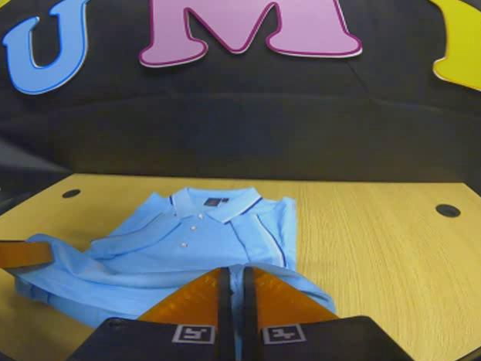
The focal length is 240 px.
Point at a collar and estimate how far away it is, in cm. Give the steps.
Pixel: (245, 196)
Edges: (173, 205), (252, 205)
Size in the image = 252 - 173 = 79 px
Physical size ≈ 15.4 cm
Depth = focal length · physical size / size in the image = 240 · 15.4 / 79 = 46.8 cm
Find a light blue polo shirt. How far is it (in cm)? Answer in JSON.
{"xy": [197, 231], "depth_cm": 37.5}
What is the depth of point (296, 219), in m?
0.382
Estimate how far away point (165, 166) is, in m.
0.554
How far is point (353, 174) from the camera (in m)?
0.476
